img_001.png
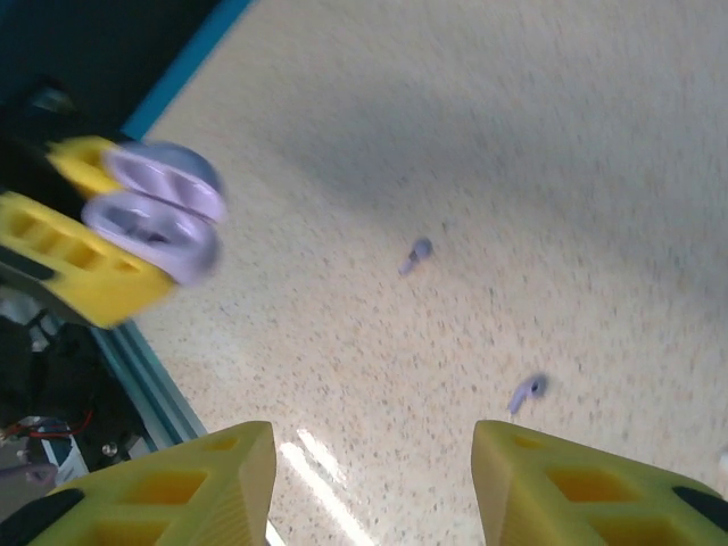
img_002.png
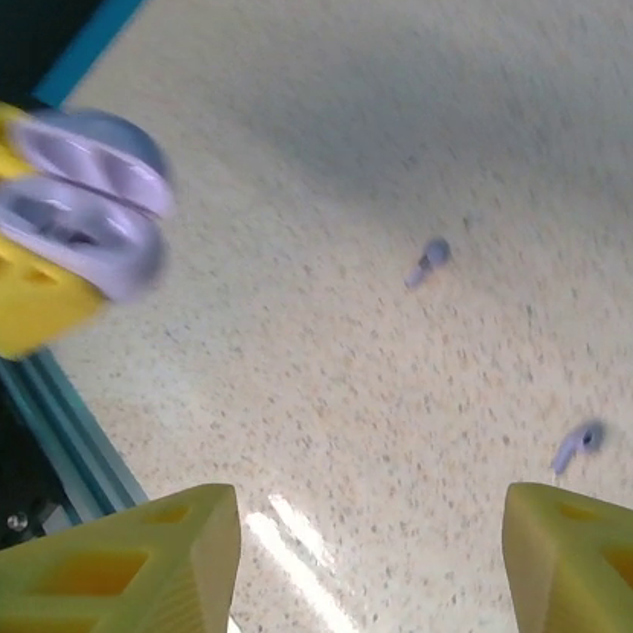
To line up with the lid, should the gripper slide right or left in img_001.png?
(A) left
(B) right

(A)

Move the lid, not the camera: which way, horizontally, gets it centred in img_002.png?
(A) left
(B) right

(B)

